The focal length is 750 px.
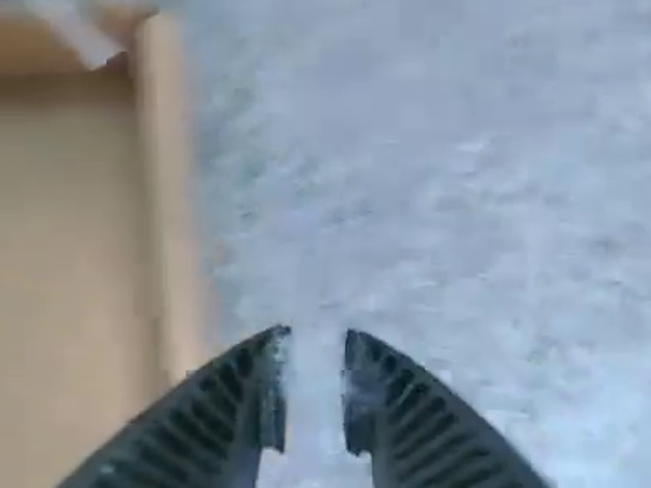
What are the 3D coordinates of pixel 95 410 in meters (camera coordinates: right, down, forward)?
(-0.064, 0.046, 0.216)

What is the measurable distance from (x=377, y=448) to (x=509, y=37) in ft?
0.464

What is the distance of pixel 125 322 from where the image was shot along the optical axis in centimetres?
21.5

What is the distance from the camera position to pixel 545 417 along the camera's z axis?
20.9cm

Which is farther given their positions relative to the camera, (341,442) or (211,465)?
(341,442)

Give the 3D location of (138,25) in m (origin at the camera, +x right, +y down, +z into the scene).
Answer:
(-0.045, -0.052, 0.180)

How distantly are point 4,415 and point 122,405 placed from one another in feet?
0.109

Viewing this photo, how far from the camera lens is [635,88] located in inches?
8.06

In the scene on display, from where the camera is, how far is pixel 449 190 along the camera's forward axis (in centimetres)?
20.8

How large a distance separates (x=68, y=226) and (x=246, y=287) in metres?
0.053

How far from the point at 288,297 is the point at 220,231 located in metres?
0.027

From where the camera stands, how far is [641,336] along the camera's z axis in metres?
0.207

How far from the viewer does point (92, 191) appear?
8.42 inches

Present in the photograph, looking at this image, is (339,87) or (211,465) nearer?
(211,465)

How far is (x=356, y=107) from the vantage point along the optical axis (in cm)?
20.9

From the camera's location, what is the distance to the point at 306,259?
0.695 ft

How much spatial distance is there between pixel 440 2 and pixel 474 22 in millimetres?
11

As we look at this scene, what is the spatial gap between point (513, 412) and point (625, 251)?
55 mm

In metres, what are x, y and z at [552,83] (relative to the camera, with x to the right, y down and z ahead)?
(0.064, -0.045, 0.206)

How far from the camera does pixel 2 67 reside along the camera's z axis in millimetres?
193
